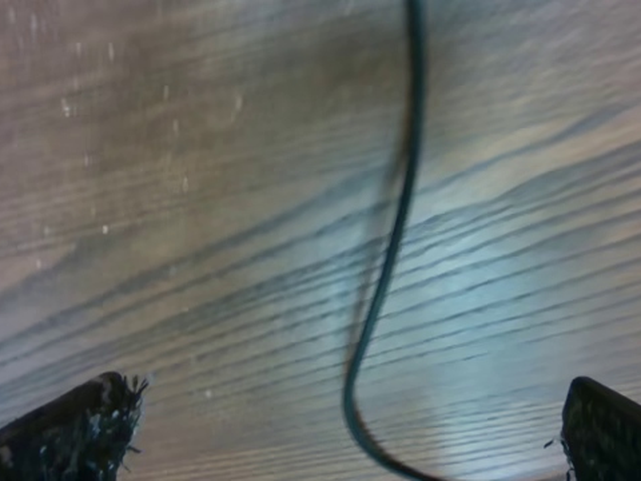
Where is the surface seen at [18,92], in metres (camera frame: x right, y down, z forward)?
(-0.093, -0.046, 0.140)

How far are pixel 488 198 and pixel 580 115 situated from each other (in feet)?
0.121

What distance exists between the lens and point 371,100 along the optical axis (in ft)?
0.428

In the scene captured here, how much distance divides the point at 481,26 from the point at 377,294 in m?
0.094

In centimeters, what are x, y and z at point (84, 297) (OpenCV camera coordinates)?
(-9.0, 2.2, 17.4)

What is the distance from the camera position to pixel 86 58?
133mm

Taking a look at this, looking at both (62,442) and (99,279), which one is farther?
(99,279)

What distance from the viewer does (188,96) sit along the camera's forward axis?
0.135 m

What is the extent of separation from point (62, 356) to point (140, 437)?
54 millimetres

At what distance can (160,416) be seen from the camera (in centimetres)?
20.2

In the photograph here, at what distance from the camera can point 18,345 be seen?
0.188 metres

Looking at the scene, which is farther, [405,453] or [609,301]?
[405,453]

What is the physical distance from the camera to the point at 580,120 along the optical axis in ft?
0.416

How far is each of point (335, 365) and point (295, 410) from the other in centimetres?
3.2

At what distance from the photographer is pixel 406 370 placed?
0.583ft

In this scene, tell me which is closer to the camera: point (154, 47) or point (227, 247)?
point (154, 47)

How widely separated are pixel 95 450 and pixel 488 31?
13.6 cm

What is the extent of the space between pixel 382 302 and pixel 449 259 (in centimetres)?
3.0

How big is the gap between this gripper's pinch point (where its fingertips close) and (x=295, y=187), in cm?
7.4

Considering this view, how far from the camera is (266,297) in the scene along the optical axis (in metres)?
0.167

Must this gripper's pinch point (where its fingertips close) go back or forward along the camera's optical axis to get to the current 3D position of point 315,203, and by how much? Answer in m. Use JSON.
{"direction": "forward", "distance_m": 0.053}

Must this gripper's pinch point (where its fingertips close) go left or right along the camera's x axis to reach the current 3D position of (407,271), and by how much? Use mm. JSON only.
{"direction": "right", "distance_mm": 25}

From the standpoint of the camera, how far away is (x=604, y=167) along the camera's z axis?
0.435ft

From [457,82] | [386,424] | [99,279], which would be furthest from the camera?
[386,424]

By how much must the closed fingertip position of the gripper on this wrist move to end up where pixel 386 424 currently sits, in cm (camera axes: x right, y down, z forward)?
(2.2, 4.8, 9.8)

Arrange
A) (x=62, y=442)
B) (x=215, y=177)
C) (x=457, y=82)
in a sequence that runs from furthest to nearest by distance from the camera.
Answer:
(x=215, y=177)
(x=457, y=82)
(x=62, y=442)

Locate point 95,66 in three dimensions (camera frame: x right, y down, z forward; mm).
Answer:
(-67, -52, 134)
